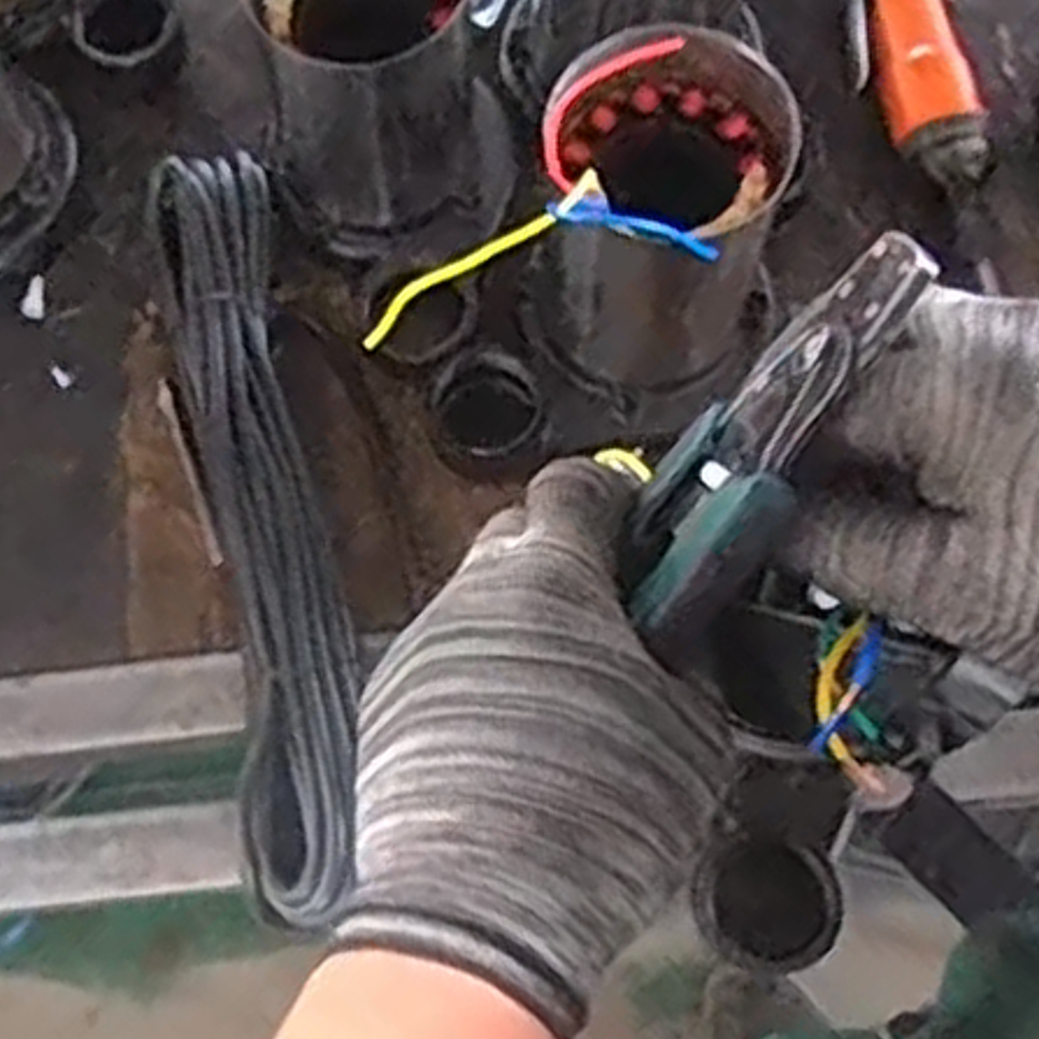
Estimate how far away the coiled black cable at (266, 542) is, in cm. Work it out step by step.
Edge pixels: (202, 155), (329, 929)
Physical size ≈ 35.5 cm
Size in pixels = sqrt((329 - 202)^2 + (929 - 155)^2) = 784 px
Focal length ≈ 1470 px
Depth = focal length * physical size / size in pixels = 1470 * 35.5 / 784 = 66.6 cm
